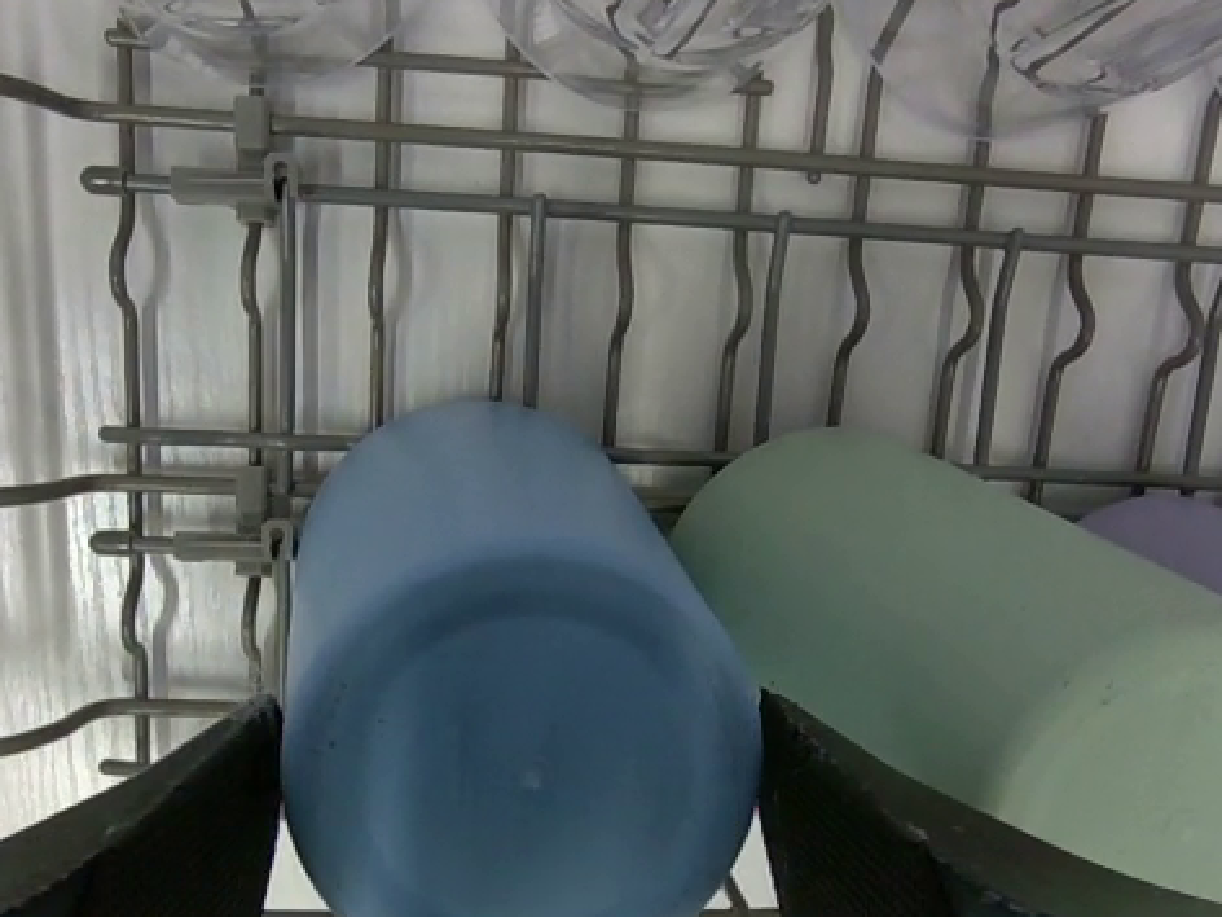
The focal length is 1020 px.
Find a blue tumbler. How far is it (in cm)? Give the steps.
Position in the image: (519, 747)
Opposite edges: (286, 696), (757, 696)
Size in the image = 757 - 286 = 471 px
Actual size ≈ 5.8 cm
Distance = focal length * actual size / size in the image = 1020 * 5.8 / 471 = 12.6 cm
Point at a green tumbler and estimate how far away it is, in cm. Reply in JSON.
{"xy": [1060, 682], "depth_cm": 12.8}
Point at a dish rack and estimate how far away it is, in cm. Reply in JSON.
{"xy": [260, 187], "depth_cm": 23.1}
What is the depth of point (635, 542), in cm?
13.5
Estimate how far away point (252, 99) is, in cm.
22.7
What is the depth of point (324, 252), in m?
0.238
